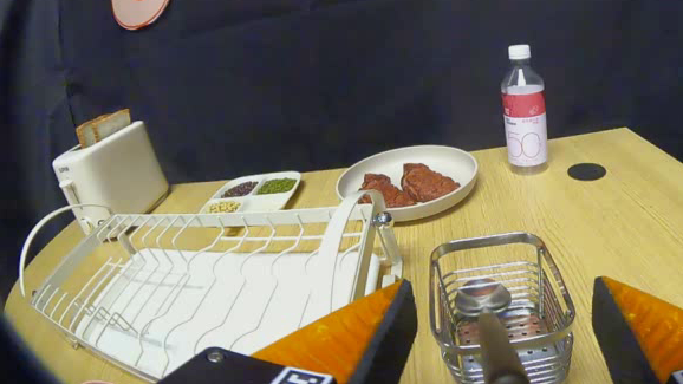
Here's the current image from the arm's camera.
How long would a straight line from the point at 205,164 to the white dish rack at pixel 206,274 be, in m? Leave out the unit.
0.485

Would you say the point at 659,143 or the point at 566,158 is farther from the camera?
point at 659,143

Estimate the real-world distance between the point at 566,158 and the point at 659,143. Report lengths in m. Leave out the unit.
0.306

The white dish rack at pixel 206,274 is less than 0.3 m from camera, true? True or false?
False

